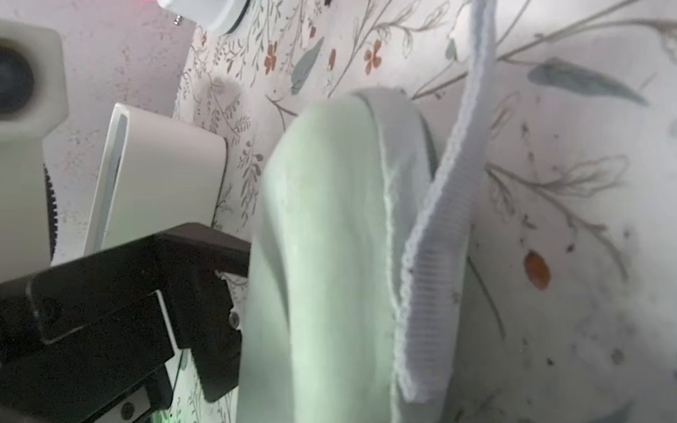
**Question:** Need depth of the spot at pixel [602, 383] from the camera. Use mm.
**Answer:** Depth: 85 mm.

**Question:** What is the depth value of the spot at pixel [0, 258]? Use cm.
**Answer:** Depth: 15.8 cm.

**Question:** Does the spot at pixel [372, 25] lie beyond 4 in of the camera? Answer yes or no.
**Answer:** yes

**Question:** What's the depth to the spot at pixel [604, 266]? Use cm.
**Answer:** Roughly 8.8 cm from the viewpoint.

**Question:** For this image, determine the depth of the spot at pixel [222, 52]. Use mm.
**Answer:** I'd say 359 mm.

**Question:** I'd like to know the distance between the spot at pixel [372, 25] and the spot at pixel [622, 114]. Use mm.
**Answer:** Around 109 mm.

